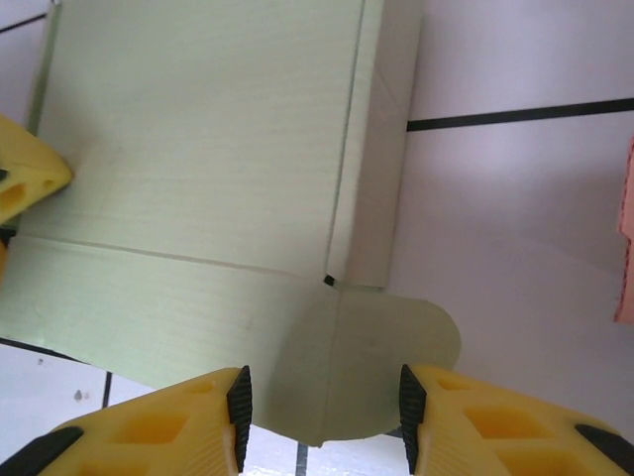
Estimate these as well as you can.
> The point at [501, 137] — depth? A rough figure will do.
12 cm.
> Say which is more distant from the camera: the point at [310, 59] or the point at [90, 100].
The point at [90, 100].
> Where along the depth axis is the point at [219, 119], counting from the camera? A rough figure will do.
11 cm.
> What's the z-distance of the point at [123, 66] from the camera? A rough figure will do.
14 cm.
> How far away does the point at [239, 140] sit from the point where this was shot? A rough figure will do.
11 cm.
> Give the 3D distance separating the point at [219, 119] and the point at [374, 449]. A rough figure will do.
11 cm.
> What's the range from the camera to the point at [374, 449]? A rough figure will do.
12 cm.
